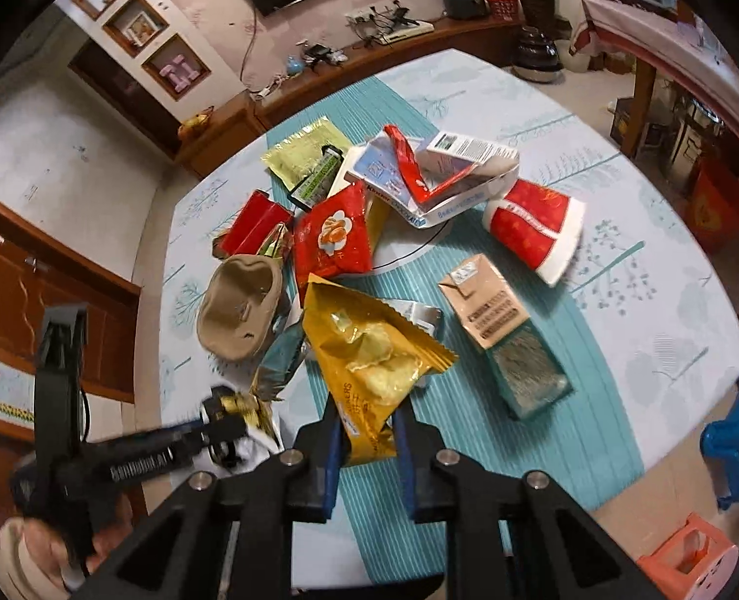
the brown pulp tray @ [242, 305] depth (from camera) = 298 millimetres
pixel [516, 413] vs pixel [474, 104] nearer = pixel [516, 413]
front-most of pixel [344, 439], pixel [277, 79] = pixel [344, 439]
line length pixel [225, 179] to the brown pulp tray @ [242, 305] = 296 millimetres
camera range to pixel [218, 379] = 286 millimetres
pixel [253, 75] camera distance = 1376 millimetres
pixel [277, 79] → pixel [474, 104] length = 1735 millimetres
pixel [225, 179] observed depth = 457 millimetres
